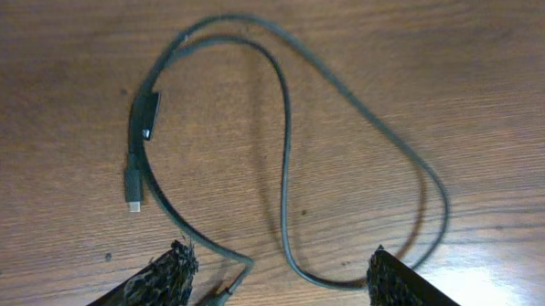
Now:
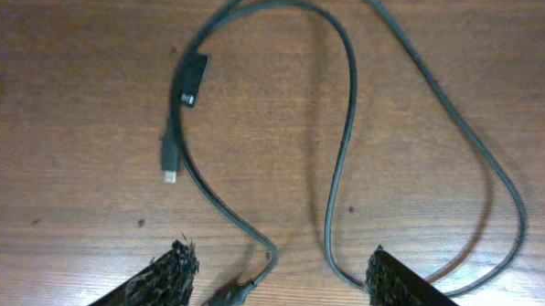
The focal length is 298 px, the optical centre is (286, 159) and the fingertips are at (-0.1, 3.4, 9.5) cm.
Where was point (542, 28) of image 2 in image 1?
[434, 40]
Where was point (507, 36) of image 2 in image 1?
[408, 48]
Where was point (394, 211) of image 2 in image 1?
[343, 209]
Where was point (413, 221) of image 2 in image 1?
[361, 215]
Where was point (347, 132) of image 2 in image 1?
[287, 144]
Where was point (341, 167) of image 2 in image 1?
[287, 176]
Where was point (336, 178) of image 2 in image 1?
[285, 187]
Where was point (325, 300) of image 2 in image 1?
[294, 303]
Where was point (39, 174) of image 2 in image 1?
out of view
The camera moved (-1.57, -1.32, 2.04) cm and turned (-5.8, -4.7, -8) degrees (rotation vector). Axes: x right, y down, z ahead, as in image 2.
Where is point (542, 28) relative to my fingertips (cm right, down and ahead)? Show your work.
Match in image 1: (434, 40)
Lens distortion: small
With the camera's turn undone = (434, 40) rotated by (5.8, 4.7, 8) degrees = (493, 23)
Shift in x = 493 - 542 = -49 px
Pixels from centre = 493 - 286 = 207 px
Depth = (focal length * move right - pixels from centre * move ahead) / shift = (298 * (-1.57) - 207 * 2.04) / (-49) = (-467.86 - 422.28) / (-49) = -890.14 / (-49) = 18.2 cm
Right of the camera: about 15.8 cm
Down from the camera: about -8.1 cm
From the fingertips = (right, down, depth) - fingertips = (15.8, -8.1, 18.2) - (-0.1, 3.4, 9.5) = (15.9, -11.5, 8.7) cm
If I closed now, would that point be between the fingertips? no
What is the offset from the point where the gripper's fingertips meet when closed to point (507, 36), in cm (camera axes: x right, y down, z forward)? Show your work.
Match in image 1: (408, 48)
Lens distortion: small
With the camera's turn undone = (408, 48) rotated by (5.8, 4.7, 8) degrees = (462, 29)
Shift in x = 462 - 507 = -45 px
Pixels from centre = 462 - 286 = 176 px
Depth = (focal length * move right - pixels from centre * move ahead) / shift = (298 * (-1.57) - 176 * 2.04) / (-45) = (-467.86 - 359.04) / (-45) = -826.9 / (-45) = 18.4 cm
Right of the camera: about 13.8 cm
Down from the camera: about -7.7 cm
From the fingertips = (right, down, depth) - fingertips = (13.8, -7.7, 18.4) - (-0.1, 3.4, 9.5) = (13.9, -11.1, 8.9) cm
If I closed now, would that point be between the fingertips? no
